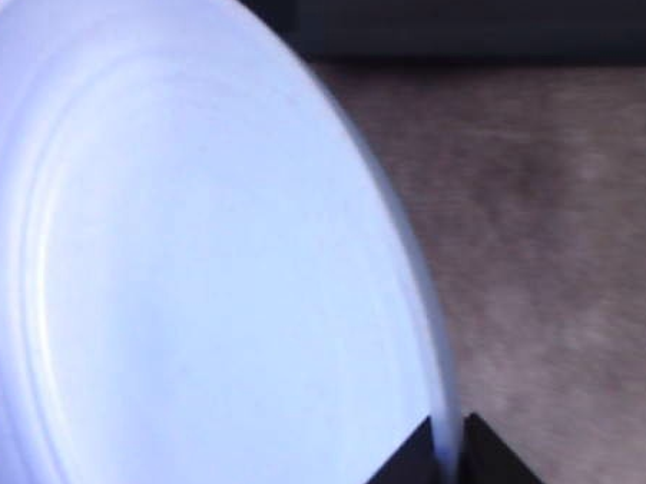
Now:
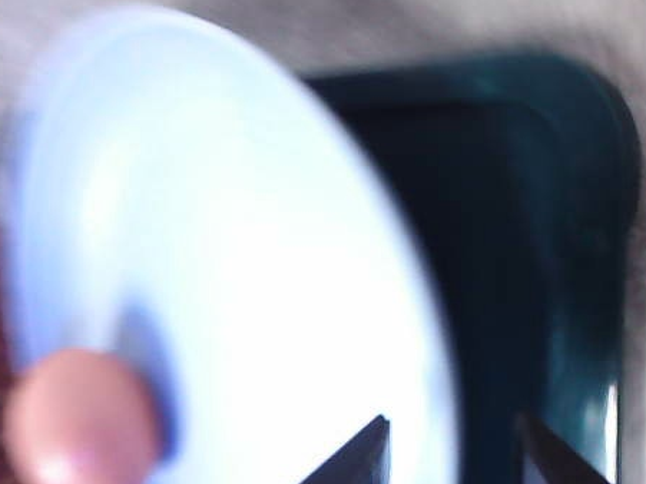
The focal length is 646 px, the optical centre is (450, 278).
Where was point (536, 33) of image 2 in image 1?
out of view
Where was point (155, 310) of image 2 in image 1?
out of view
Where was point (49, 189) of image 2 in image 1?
out of view
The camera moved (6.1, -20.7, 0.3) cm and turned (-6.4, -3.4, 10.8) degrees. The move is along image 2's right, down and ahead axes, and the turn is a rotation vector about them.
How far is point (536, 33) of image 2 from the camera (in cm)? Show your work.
Same point in image 1: out of view, so can't triangulate
Depth by eye ≈ 13.9 cm
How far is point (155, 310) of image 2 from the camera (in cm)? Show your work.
Same point in image 1: out of view, so can't triangulate
Depth by eye ≈ 22.3 cm
